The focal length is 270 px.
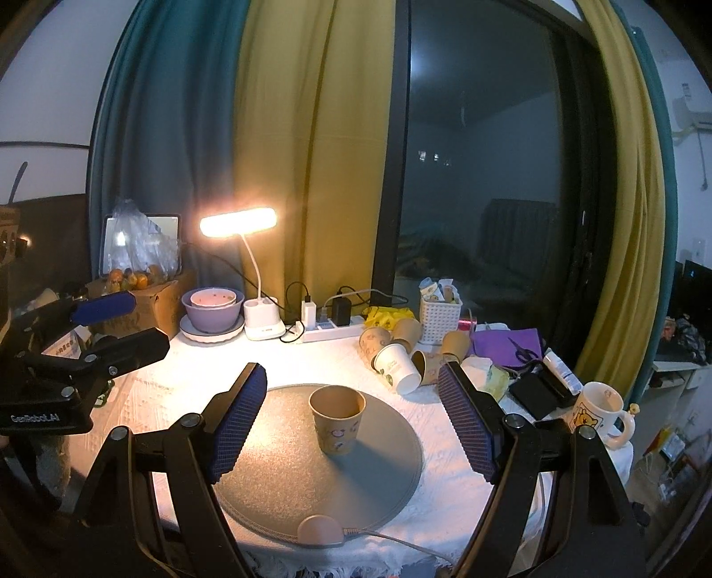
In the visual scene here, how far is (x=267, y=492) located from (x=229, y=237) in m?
0.58

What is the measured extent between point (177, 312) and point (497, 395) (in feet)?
2.42

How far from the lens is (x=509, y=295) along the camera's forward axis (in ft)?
3.21

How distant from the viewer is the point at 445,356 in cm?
51.6

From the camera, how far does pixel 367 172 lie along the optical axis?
0.60 m

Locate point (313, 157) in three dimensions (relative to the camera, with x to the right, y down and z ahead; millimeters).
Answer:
(-91, -316, 587)

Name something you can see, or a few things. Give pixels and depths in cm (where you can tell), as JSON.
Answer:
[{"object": "round grey mat", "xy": [285, 480], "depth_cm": 28.3}, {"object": "paper cup", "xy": [337, 419]}, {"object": "counter", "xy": [450, 485], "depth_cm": 28.5}]

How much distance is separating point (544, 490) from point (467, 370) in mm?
268

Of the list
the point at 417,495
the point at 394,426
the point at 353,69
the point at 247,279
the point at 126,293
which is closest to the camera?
the point at 126,293

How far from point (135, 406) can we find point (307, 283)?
50.5 cm

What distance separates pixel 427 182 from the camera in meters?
0.74

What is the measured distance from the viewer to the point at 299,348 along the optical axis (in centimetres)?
62.9

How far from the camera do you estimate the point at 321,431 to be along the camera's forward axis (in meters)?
0.32

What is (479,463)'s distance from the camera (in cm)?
6.9

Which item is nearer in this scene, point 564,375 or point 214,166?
point 564,375

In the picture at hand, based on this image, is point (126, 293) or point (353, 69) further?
point (353, 69)

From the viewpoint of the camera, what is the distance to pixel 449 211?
0.79 metres

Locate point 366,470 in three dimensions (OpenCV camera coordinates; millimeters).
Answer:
(19, 241, 313)
